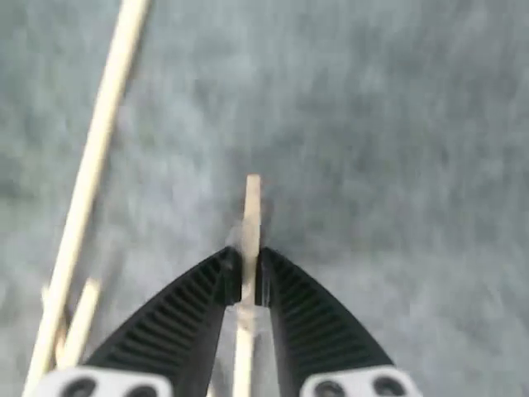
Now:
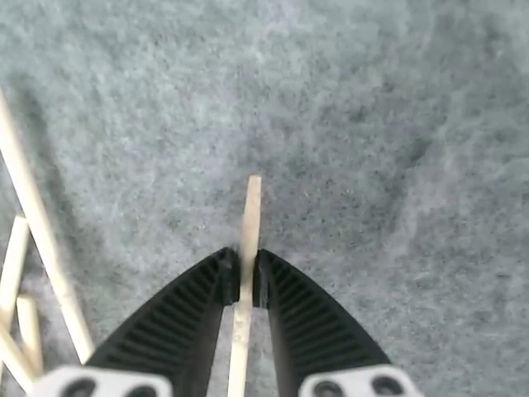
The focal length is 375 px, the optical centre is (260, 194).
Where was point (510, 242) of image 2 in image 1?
out of view
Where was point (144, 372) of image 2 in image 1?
on the gripper
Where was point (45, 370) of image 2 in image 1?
out of view
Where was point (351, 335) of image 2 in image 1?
on the gripper
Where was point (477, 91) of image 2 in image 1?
out of view
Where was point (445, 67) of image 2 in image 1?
out of view
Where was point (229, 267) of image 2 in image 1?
on the gripper
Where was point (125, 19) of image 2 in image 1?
hidden
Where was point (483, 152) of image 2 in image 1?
out of view
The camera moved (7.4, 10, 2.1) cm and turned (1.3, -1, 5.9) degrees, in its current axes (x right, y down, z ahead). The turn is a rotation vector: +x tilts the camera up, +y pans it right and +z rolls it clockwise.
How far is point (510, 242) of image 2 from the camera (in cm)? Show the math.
In image 1: out of view, so can't triangulate
Depth: about 12.2 cm
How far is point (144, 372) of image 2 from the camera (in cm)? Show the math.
In image 1: it moves with the camera, so can't triangulate
Depth: about 7.8 cm
